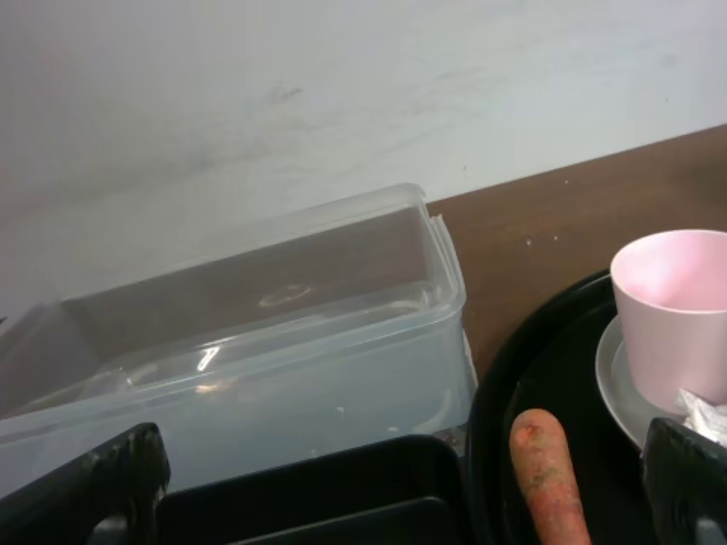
The range offset of the spot at (x=370, y=35) beyond the spot at (x=123, y=279) is 0.09m.
The segment joining the spot at (x=326, y=385) and the spot at (x=499, y=324) has a length of 0.18m.
Of the spot at (x=694, y=140) and the spot at (x=499, y=324), the one nearer the lens is the spot at (x=499, y=324).
Looking through the camera, the spot at (x=341, y=123) is about 0.58m away.
Depth comparison of the spot at (x=326, y=385) and the spot at (x=32, y=186): the farther is the spot at (x=32, y=186).
